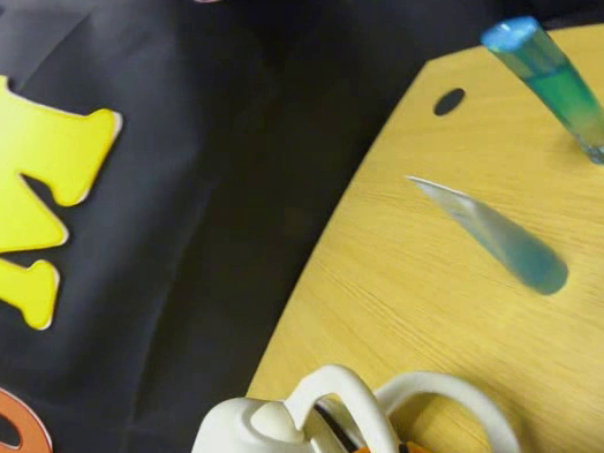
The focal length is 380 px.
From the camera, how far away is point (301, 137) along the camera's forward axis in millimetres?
578

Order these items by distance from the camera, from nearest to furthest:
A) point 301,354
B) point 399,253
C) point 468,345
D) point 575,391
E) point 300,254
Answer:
point 575,391 → point 468,345 → point 399,253 → point 301,354 → point 300,254

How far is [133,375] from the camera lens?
0.528 metres

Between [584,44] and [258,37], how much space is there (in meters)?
0.449

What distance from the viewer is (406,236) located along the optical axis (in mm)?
394

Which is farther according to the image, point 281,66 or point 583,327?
point 281,66

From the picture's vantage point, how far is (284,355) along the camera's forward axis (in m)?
0.531

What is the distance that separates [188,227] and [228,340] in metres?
0.218

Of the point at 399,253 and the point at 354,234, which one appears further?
the point at 354,234

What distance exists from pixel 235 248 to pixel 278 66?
13.09 inches

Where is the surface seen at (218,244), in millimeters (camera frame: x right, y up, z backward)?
(-129, -28, -557)

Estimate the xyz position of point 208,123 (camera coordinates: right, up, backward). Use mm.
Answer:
(-137, 165, -493)

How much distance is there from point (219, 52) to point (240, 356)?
543 millimetres

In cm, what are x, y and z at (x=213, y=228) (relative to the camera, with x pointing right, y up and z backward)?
(-13.4, 0.0, -55.1)

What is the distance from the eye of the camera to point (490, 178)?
31.7 cm

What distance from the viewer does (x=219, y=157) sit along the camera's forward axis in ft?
1.716

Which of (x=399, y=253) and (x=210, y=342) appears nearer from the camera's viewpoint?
(x=399, y=253)

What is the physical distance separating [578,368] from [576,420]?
0.037 meters

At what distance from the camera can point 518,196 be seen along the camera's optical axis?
273 mm

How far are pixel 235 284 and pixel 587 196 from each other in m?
0.495

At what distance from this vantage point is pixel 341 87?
0.584 metres

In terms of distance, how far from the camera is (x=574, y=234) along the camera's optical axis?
207 millimetres

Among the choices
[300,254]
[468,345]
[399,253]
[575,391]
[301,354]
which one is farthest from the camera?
[300,254]
